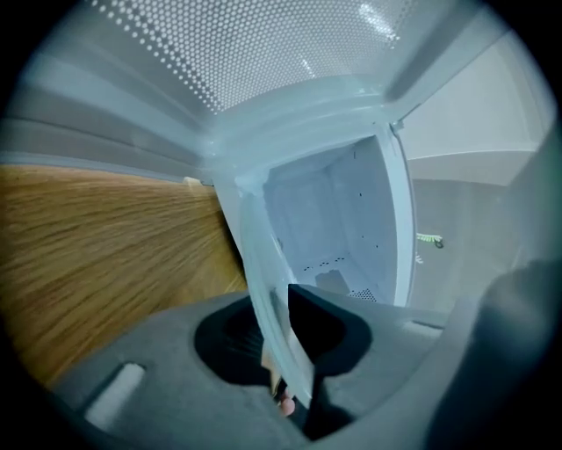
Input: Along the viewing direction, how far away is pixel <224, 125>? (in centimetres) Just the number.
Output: 6.9
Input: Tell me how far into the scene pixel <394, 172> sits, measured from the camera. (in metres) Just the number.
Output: 0.122
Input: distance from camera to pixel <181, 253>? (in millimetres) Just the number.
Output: 94
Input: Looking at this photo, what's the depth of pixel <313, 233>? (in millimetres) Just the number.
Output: 402
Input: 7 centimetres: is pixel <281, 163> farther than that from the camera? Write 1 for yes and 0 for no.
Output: 1
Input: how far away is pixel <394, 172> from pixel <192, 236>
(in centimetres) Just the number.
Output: 23.0
